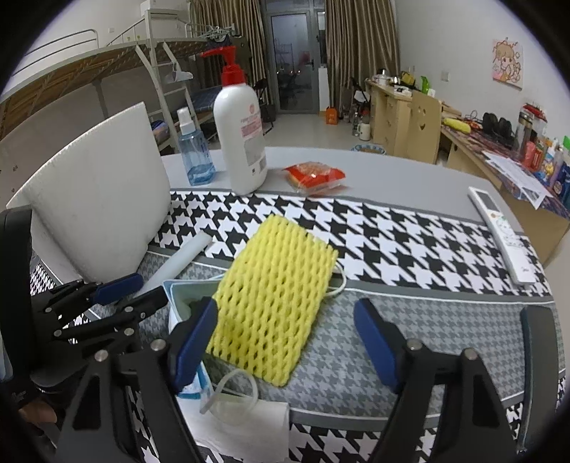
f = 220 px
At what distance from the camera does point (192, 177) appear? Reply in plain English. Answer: The estimated depth of point (192, 177) from the camera is 0.323 meters.
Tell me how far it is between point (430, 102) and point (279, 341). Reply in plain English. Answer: distance from point (430, 102) to point (279, 341) is roughly 1.012 meters
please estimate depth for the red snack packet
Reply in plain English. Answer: The depth at the red snack packet is 0.269 meters.
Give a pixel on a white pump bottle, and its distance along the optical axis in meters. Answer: (242, 139), 0.237 meters
